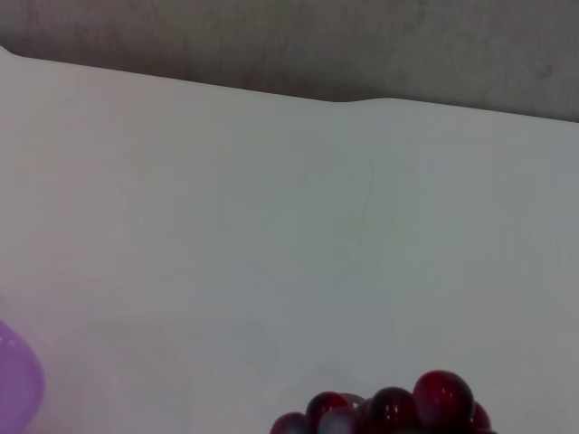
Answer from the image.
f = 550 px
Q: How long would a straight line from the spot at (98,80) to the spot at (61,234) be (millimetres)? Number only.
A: 225
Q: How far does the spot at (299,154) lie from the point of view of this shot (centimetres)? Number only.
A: 42.3
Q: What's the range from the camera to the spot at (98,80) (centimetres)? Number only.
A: 50.9
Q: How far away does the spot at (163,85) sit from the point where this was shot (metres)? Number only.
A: 0.508
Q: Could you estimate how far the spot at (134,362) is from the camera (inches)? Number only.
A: 10.3
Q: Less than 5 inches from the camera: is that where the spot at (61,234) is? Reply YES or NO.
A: NO.
